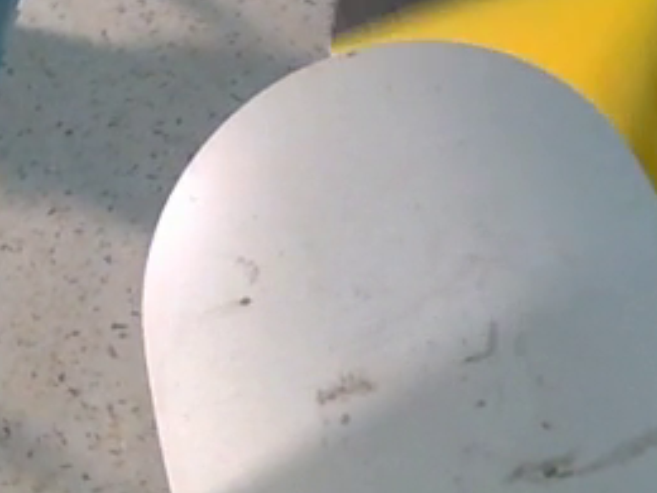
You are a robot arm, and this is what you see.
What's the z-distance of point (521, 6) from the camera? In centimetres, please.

10.9 cm

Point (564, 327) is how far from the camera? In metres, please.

0.064 m

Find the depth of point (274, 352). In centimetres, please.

6.9 cm

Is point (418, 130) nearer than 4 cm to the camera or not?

No

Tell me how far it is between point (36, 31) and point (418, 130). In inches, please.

17.4 in

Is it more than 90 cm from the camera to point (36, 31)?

No

